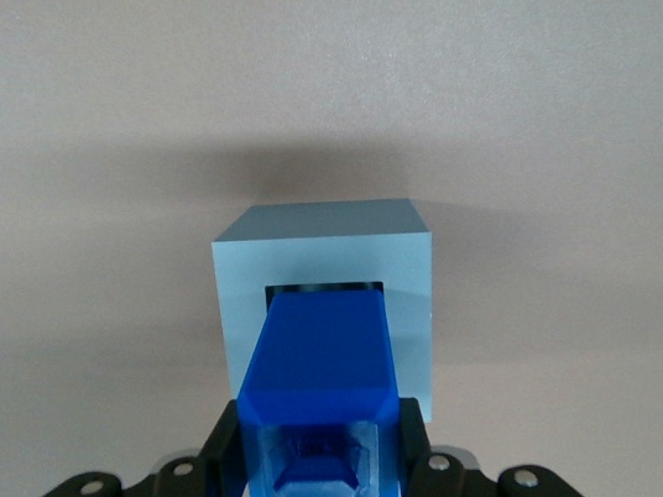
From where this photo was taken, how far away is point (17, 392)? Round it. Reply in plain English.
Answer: It's roughly 12 in from the lens.
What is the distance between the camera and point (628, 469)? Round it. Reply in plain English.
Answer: 12 in or so.
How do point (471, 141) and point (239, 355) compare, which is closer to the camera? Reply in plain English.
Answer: It's point (239, 355).
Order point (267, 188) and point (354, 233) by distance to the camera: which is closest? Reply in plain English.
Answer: Looks like point (354, 233).
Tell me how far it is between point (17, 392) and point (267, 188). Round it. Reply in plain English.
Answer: Roughly 8 in in a straight line.
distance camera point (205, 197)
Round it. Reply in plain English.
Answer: About 11 in.
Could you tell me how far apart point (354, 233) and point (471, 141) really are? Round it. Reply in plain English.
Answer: Close to 4 in.
